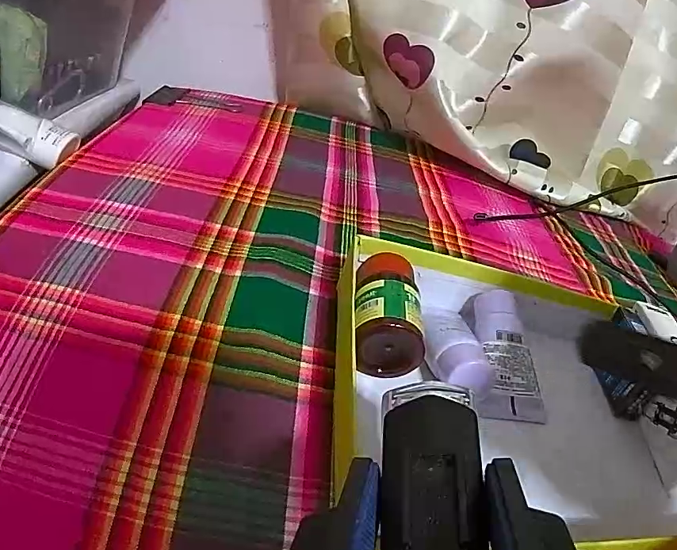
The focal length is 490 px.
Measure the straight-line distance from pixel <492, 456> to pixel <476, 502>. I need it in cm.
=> 9.4 cm.
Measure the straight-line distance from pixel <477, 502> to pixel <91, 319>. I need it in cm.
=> 17.4 cm.
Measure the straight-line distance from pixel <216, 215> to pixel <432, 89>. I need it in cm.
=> 20.4 cm.
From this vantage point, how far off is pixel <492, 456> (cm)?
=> 18.4 cm.
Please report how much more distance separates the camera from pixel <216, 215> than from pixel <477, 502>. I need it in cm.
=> 18.5 cm.
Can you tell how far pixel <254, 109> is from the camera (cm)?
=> 44.8 cm.
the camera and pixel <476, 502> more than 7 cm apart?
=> Yes.
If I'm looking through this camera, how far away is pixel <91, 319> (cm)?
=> 19.4 cm.
